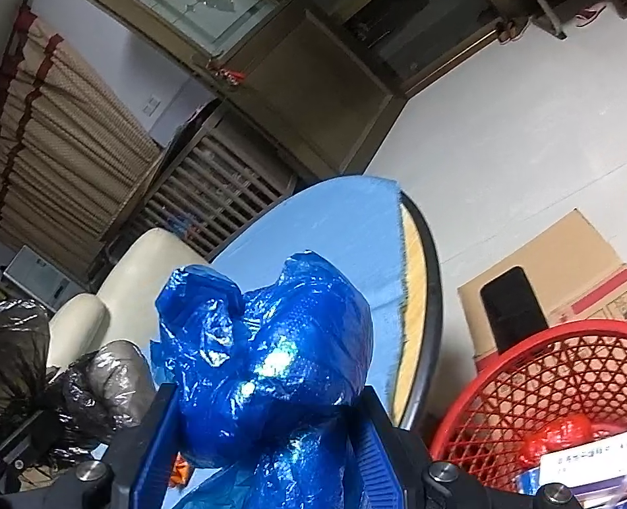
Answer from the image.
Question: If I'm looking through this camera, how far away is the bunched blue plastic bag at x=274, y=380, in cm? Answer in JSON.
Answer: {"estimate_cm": 9.7}

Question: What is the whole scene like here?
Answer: It looks like an indoor room seen at a tilt, with a gripper holding a crumpled plastic bag in front of a round-edged table. A basket with some items in it and a piece of cardboard with a dark, phone-like object are on the right. Curtains, a slatted wooden piece of furniture and a cabinet or door-like wooden panel are in the background.

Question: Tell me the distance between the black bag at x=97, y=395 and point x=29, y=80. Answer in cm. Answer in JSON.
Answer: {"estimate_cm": 372.1}

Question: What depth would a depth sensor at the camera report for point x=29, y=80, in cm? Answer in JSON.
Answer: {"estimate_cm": 262.2}

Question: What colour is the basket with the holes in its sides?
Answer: The basket is red.

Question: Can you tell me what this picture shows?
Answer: A gripper is holding a bunched-up, shiny plastic bag in a room with a cloth-covered table and a plastic basket nearby.

